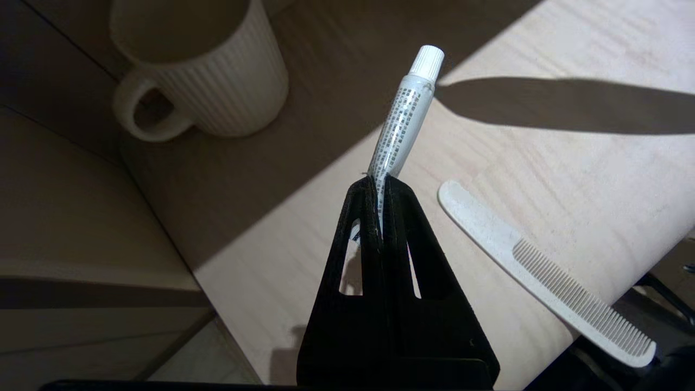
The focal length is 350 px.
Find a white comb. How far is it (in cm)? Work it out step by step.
Position in the image: (541, 277)
Endpoints: (530, 292), (554, 263)
Size in the image = √((554 - 530)² + (292 - 263)²) = 38 px
Real size ≈ 2.6 cm
Depth = focal length × real size / size in the image = 350 × 2.6 / 38 = 23.9 cm
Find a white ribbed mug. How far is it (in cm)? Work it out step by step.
Position in the image: (194, 45)
Endpoints: (132, 71), (284, 64)
Size in the image = √((284 - 132)² + (71 - 64)²) = 152 px
Real size ≈ 10.2 cm
Depth = focal length × real size / size in the image = 350 × 10.2 / 152 = 23.5 cm
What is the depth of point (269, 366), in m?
0.232
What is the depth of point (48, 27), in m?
0.228
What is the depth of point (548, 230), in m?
0.243
